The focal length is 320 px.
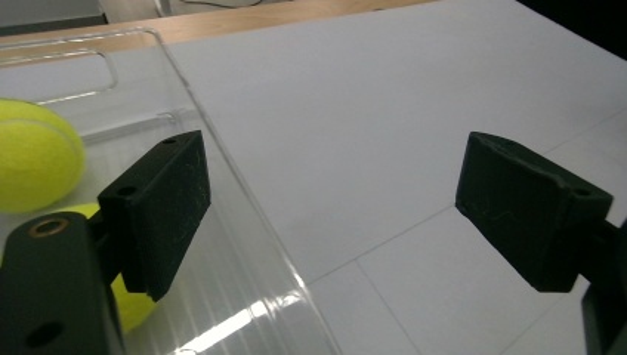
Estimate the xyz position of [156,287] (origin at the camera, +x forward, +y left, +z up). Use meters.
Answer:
(0.074, 0.037, -0.026)

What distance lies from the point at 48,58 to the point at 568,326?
0.517m

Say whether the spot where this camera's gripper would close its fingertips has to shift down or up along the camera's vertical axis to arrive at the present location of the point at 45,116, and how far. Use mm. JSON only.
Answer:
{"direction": "up", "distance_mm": 31}

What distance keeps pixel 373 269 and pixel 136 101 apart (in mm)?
245

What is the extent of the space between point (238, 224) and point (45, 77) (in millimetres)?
237

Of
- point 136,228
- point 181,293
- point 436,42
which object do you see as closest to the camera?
point 136,228

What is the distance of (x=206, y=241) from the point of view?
206 mm

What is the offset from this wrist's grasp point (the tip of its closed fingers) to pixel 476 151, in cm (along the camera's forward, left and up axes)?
(-1.7, -4.2, 0.3)

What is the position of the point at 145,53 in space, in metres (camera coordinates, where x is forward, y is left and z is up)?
(0.331, 0.174, 0.128)

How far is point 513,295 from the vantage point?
21.7 centimetres

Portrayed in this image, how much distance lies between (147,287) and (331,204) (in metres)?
0.175

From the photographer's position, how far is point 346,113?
314 mm

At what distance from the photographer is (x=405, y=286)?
0.209m

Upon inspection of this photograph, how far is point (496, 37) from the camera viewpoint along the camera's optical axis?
466 mm

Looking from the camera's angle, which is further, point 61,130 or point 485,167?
point 61,130

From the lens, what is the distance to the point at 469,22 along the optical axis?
484 millimetres

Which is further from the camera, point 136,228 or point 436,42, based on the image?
point 436,42

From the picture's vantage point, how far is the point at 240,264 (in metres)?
0.201

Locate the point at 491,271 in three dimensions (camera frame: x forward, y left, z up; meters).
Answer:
(0.226, -0.127, -0.067)

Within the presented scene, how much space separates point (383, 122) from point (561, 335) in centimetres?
21.0

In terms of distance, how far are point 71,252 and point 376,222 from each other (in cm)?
20.2

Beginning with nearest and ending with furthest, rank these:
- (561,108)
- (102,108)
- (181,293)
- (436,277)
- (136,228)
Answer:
1. (136,228)
2. (181,293)
3. (436,277)
4. (102,108)
5. (561,108)

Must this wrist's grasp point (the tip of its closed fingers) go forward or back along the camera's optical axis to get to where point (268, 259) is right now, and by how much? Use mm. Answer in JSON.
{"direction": "forward", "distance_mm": 98}

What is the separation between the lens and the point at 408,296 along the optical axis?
20.5 centimetres

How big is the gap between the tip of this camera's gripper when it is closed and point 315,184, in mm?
144

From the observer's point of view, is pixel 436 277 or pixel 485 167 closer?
pixel 485 167

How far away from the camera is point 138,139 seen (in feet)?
0.836
